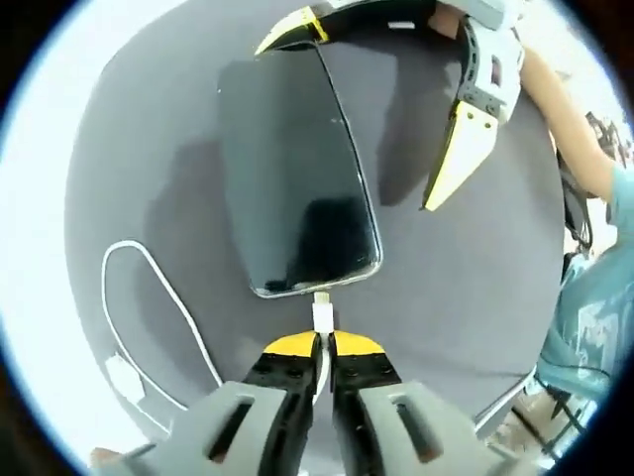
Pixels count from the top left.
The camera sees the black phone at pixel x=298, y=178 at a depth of 108 millimeters.
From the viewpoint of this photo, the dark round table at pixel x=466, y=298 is 112 millimeters away.
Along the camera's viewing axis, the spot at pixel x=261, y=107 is 108 millimeters out.
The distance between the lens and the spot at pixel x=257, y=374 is 63 millimeters.
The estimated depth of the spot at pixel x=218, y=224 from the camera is 117 millimeters.
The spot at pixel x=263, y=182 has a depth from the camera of 109 millimeters.
